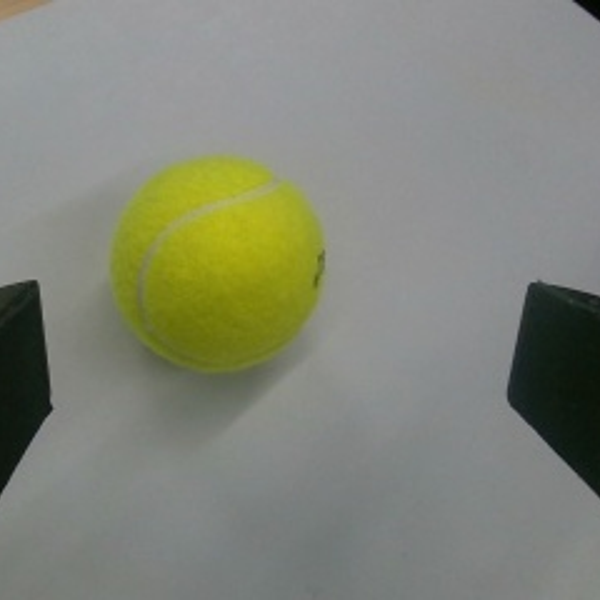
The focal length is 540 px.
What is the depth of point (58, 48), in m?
0.24
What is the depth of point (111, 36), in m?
0.25
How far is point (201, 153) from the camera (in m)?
0.23
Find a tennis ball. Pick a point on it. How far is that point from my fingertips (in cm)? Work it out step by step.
Where the fingertips would meet: pixel (271, 309), depth ≈ 11.2 cm
Tennis ball: pixel (218, 261), depth ≈ 13.9 cm
Ahead = object depth − fingertip depth = 13.9 − 11.2 = 2.7 cm
Right of the fingertips ≈ -1.1 cm
Down from the fingertips ≈ -1.2 cm
Total distance = √(ahead² + right² + down²) = √(2.7² + (-1.1)² + (-1.2)²) = 3.2 cm
